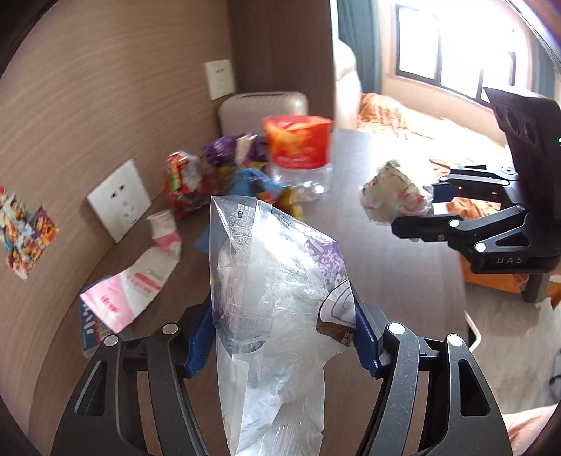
- Find out if the pink sachet is farther than 0.37 m from the camera
- no
